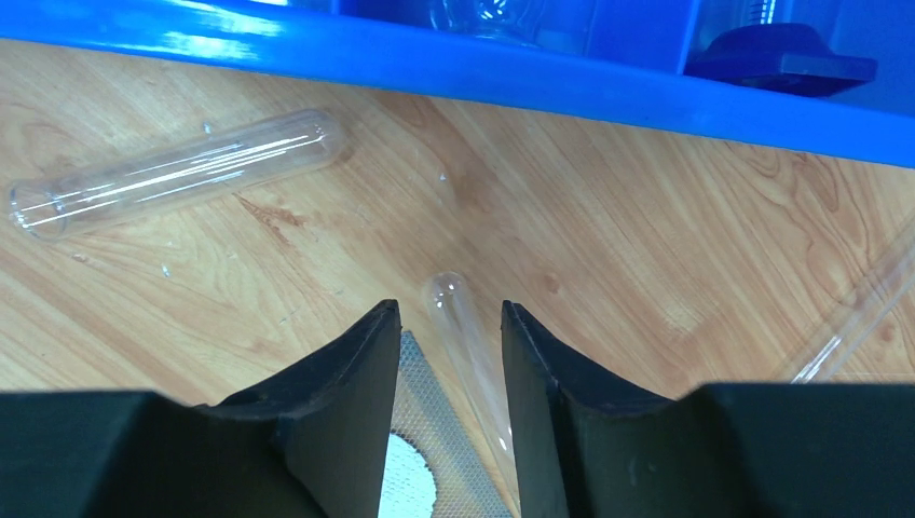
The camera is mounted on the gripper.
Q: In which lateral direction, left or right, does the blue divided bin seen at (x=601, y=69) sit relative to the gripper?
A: right
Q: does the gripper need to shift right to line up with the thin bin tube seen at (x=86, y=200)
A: no
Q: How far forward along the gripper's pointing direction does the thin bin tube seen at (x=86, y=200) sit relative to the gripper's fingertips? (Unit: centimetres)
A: about 3.2 cm
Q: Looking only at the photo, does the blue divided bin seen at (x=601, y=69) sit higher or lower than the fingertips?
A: higher
